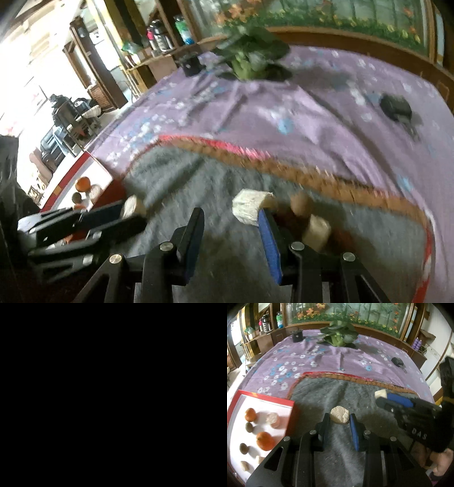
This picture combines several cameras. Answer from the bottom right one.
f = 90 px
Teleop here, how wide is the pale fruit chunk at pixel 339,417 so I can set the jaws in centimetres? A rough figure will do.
approximately 3 cm
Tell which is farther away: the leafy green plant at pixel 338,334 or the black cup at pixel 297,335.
the black cup
